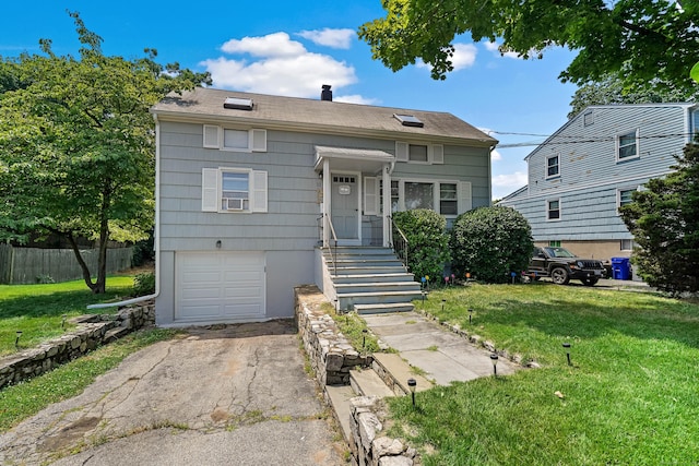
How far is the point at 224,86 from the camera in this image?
1195 cm

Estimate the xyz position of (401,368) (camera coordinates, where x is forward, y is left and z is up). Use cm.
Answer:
(397, -62, -163)

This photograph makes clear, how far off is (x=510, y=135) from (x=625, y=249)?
6669 millimetres

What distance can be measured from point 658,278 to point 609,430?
25.5 feet

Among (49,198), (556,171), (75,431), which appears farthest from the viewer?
(556,171)

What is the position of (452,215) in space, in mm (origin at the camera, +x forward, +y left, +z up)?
(11000, -3442, 583)

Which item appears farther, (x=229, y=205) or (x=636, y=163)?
(x=636, y=163)

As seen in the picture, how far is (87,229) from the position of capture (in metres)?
11.5

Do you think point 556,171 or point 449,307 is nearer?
point 449,307

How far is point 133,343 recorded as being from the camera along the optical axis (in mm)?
7289

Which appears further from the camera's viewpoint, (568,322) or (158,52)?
(158,52)

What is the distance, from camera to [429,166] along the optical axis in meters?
10.8

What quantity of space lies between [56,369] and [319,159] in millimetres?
6925

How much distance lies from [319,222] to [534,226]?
12555 millimetres

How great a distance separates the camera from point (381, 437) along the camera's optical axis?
2537 mm

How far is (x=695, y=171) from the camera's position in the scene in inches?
293

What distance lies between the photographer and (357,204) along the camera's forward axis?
33.4 ft

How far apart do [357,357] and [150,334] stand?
5960 mm

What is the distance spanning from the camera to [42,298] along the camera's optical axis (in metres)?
9.54

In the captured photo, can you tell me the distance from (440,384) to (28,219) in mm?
10227

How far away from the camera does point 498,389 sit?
3.21 metres

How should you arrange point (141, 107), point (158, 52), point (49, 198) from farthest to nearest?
point (158, 52), point (141, 107), point (49, 198)

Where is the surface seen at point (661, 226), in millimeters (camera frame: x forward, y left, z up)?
(7754, -7331, 154)
